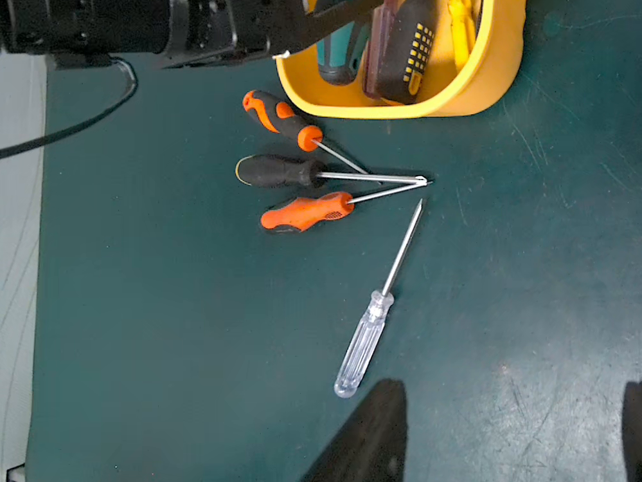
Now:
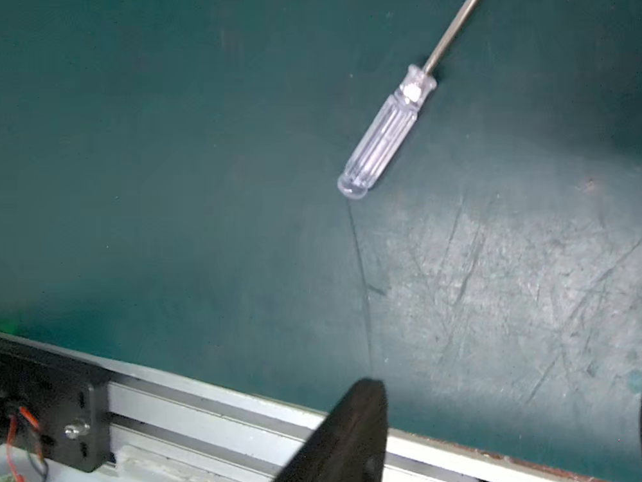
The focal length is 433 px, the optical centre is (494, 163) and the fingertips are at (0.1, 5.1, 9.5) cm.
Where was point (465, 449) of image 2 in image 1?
out of view
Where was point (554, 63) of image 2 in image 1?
[466, 275]
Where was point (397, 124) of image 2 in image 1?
[370, 335]
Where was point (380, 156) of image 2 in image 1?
[361, 361]
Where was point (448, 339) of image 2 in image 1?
out of view
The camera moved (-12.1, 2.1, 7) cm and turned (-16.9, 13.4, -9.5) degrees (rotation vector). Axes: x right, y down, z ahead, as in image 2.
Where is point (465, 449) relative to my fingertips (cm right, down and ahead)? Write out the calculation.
Same point in image 1: out of view, so can't triangulate
Depth by eye ≈ 24.4 cm
Right of the camera ≈ -1.7 cm
Down from the camera ≈ 15.0 cm
From the fingertips = (right, down, depth) - fingertips = (-1.7, 15.0, 24.4) - (0.1, 5.1, 9.5) = (-1.8, 9.9, 14.9) cm
Is that point where the fingertips would close? no
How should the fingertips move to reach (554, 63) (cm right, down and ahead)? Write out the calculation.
Same point in image 1: (466, 275)
Lens distortion: small
With the camera's turn undone = (466, 275) rotated by (16.9, -13.4, 9.5) degrees = (355, 132)
Shift in x = 355 - 554 = -199 px
Pixels from centre = 355 - 494 = -139 px
Depth = (focal length × move right - pixels from centre × move ahead) / shift = (433 × (-12.1) - (-139) × 7) / (-199) = (-5239.3 - (-973)) / (-199) = -4266.3 / (-199) = 21.4 cm
Right of the camera ≈ 3.0 cm
Down from the camera ≈ -4.6 cm
From the fingertips = (right, down, depth) - fingertips = (3.0, -4.6, 21.4) - (0.1, 5.1, 9.5) = (2.9, -9.7, 11.9) cm
Is that point where the fingertips would close? no
